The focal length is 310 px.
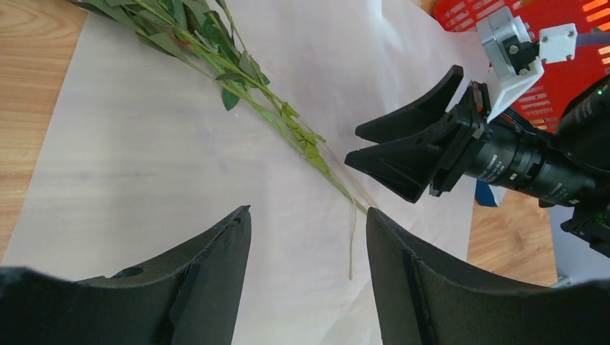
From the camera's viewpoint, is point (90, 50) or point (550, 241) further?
point (550, 241)

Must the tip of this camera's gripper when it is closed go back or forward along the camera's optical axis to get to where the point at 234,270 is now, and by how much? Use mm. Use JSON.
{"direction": "back", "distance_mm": 35}

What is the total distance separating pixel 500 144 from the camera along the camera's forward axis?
26.1 centimetres

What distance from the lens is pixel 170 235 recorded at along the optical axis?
10.75 inches

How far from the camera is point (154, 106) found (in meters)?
0.28

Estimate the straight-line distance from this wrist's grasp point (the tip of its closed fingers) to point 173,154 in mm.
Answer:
185

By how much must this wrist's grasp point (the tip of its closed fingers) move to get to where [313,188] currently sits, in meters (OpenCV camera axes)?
(0.005, -0.002, 0.213)

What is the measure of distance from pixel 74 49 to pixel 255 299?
0.27m

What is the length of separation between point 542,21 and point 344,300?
1.536 ft

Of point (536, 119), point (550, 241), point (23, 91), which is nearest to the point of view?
point (23, 91)

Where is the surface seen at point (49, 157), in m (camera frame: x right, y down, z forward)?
(-0.198, -0.014, 0.233)

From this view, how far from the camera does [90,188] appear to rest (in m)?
0.24

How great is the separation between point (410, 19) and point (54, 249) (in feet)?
1.66

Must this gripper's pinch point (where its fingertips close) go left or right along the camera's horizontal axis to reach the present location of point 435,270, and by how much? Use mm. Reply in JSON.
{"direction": "right", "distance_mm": 32}

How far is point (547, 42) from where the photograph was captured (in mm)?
202

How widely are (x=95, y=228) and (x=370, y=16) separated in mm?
411

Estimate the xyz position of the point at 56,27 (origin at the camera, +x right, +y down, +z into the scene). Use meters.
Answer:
(-0.202, -0.118, 0.244)

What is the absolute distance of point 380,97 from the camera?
442 mm

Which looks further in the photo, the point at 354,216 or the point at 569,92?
the point at 569,92

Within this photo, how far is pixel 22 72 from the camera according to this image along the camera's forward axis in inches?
9.06

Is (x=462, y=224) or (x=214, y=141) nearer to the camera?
(x=214, y=141)

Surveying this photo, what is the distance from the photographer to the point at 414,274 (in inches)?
3.17

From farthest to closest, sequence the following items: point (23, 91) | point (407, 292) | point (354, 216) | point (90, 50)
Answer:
point (354, 216) → point (90, 50) → point (23, 91) → point (407, 292)

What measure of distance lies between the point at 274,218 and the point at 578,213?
27.8cm

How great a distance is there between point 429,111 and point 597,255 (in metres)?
0.70

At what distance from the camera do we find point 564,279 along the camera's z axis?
2.384 feet

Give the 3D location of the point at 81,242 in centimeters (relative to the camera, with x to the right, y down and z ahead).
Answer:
(-17.7, 5.2, 23.8)
